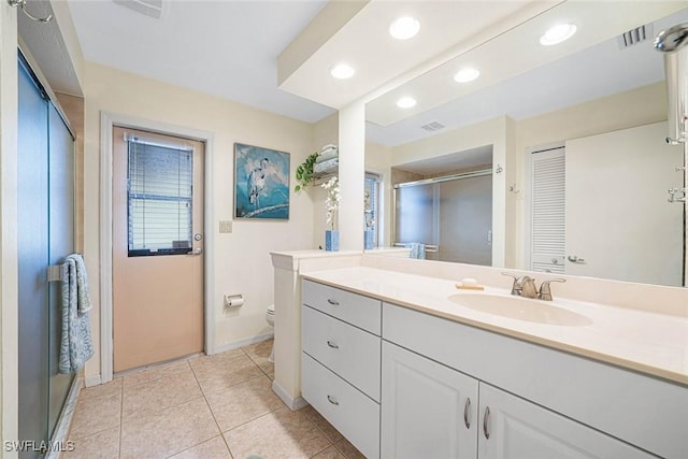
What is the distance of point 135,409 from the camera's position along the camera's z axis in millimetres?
1681

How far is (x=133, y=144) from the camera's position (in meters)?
2.14

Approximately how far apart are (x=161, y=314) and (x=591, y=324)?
2.71 m

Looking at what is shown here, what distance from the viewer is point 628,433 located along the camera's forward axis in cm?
58

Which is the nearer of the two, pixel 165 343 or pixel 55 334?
pixel 55 334

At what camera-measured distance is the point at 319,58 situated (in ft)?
5.25

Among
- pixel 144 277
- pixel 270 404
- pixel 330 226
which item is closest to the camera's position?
pixel 270 404

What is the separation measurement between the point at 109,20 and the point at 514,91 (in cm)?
227

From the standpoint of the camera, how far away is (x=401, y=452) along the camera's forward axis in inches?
41.0

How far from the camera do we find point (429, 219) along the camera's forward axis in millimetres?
1698

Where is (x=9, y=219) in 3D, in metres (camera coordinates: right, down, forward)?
(-0.99, -0.03, 0.80)

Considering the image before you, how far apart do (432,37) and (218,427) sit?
95.5 inches

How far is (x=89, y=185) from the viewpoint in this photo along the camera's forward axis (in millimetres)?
1919

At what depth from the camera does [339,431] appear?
136cm

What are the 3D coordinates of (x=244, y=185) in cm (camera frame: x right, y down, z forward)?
(-94, -42, 256)

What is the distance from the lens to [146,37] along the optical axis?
67.0 inches

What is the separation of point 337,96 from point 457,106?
3.05 feet

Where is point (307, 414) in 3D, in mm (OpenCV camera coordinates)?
(-217, 1116, 1631)

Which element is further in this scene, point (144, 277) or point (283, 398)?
point (144, 277)

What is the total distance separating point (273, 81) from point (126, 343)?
2.38m

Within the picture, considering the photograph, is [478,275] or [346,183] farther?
[346,183]

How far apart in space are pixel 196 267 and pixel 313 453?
1.76 m

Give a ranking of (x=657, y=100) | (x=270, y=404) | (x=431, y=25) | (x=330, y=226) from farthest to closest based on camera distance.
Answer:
1. (x=330, y=226)
2. (x=270, y=404)
3. (x=431, y=25)
4. (x=657, y=100)
